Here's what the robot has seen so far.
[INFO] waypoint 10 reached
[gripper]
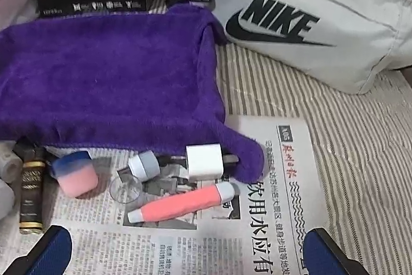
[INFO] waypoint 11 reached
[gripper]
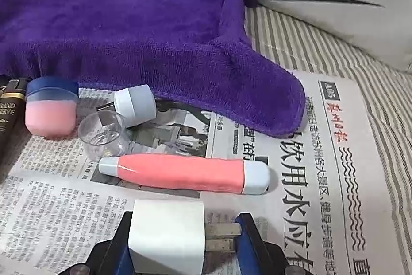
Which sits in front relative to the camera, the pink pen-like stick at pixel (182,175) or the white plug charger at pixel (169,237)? white plug charger
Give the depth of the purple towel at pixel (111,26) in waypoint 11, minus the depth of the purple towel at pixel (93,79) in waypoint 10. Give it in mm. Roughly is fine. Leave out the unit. -61
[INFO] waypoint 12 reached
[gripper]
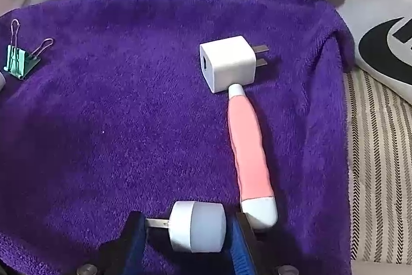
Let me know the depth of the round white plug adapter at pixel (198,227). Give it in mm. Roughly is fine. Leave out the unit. 109
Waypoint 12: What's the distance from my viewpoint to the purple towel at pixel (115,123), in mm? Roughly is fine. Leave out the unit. 170
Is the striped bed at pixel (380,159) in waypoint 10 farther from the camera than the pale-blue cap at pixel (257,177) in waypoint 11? yes
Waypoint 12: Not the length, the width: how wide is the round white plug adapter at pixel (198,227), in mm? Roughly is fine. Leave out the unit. 25
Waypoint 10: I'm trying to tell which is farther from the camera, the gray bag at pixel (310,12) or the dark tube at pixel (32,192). gray bag
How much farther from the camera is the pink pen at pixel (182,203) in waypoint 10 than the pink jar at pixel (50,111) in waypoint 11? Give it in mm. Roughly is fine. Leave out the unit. 63
